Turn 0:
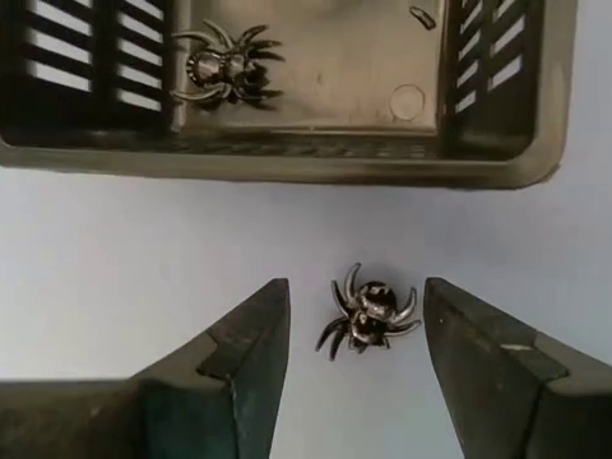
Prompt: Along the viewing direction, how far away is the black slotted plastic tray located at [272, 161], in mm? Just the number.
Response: 76

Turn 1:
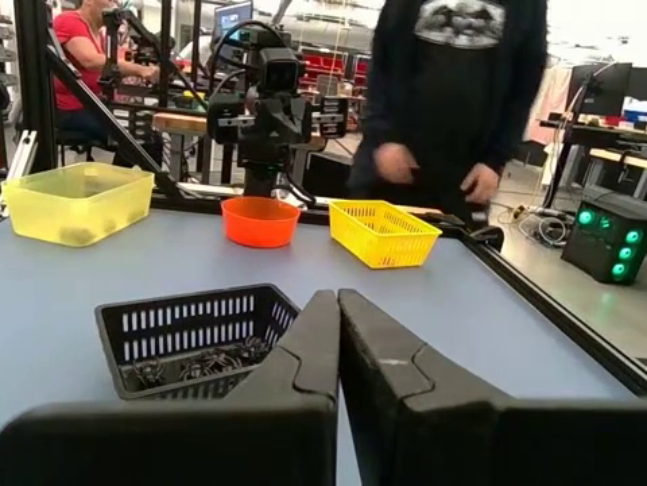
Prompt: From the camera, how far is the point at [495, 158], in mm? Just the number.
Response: 945

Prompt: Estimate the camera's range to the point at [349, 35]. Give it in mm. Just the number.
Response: 4038

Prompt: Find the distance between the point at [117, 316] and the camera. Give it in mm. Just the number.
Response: 331

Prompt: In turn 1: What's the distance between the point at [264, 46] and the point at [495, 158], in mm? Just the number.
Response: 566

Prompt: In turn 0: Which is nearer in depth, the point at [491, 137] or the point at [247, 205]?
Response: point at [491, 137]

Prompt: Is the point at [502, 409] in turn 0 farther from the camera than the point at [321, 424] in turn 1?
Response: Yes.

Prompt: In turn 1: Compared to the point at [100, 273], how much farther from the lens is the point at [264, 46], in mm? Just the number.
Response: 113

